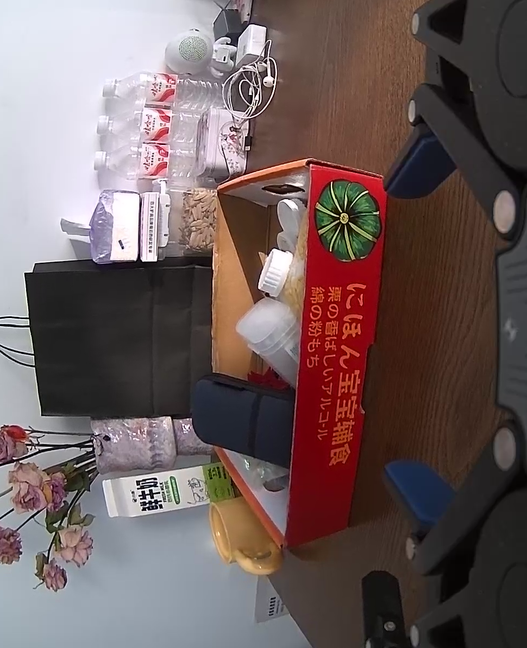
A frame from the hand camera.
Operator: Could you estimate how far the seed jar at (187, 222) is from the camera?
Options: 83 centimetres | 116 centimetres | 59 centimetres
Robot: 59 centimetres
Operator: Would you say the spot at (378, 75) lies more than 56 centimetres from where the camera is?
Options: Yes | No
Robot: No
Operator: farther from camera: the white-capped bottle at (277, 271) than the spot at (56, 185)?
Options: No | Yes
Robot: No
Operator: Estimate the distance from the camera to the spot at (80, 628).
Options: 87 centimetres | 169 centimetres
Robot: 87 centimetres
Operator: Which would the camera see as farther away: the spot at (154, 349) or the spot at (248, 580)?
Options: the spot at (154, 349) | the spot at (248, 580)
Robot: the spot at (248, 580)
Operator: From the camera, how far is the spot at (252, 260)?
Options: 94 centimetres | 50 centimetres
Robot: 50 centimetres
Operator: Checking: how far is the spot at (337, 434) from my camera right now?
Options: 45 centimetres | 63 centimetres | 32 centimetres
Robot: 32 centimetres
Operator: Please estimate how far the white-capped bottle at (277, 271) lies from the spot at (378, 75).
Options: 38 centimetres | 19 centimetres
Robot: 19 centimetres
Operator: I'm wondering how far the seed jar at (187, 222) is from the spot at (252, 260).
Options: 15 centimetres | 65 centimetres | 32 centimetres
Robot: 15 centimetres
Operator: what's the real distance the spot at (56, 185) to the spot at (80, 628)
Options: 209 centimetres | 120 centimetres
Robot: 120 centimetres
